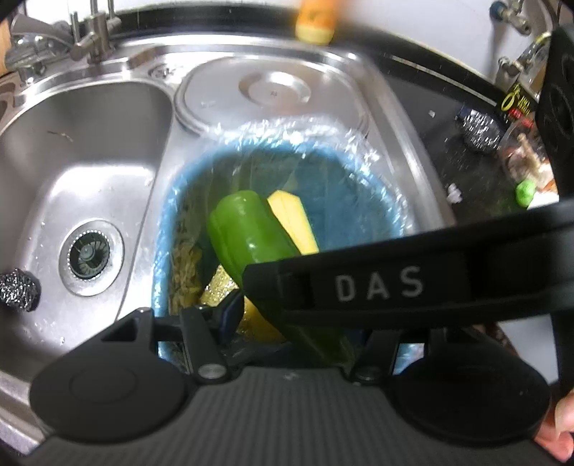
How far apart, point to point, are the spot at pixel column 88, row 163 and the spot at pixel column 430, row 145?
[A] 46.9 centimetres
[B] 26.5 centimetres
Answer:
[A] 46.9 centimetres
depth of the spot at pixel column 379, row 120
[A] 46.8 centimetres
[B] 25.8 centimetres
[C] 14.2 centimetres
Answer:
[B] 25.8 centimetres
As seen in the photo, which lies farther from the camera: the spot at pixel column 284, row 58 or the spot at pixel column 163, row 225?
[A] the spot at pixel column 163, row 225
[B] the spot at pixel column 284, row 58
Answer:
[B] the spot at pixel column 284, row 58
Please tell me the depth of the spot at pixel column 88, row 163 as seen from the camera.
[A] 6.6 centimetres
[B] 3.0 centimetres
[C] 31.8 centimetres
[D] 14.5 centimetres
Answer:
[C] 31.8 centimetres
